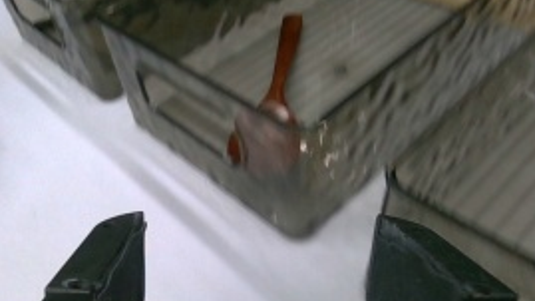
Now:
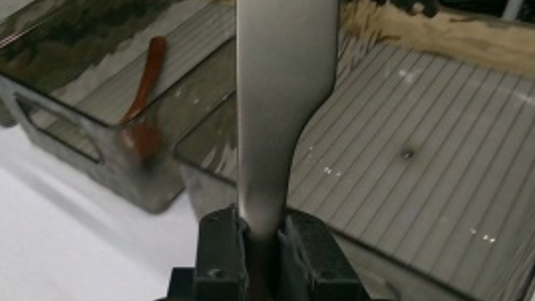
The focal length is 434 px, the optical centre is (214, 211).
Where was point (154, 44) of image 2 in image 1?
[288, 22]
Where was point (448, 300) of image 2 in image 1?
out of view
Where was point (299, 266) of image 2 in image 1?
on the gripper
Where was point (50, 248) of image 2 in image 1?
[158, 263]
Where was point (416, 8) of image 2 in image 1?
out of view
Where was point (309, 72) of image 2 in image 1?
moved
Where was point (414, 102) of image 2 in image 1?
out of view
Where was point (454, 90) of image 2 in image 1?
out of view
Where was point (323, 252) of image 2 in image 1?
on the gripper
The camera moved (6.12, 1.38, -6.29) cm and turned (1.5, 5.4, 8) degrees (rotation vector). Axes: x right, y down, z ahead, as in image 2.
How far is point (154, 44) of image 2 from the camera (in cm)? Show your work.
In image 1: (288, 22)
Lens distortion: small
With the camera's turn undone = (288, 22) rotated by (-1.5, -5.4, -8) degrees = (220, 31)
Shift in x = 220 - 154 = 66 px
Pixels from centre = 220 - 214 = 6 px
Depth = (focal length * move right - pixels from centre * move ahead) / shift = (434 * 6.12 - 6 * (-6.29)) / 66 = (2656.08 - (-37.74)) / 66 = 2693.82 / 66 = 40.8 cm
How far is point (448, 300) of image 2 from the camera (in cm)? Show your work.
In image 1: out of view, so can't triangulate
Depth by eye ≈ 14.8 cm
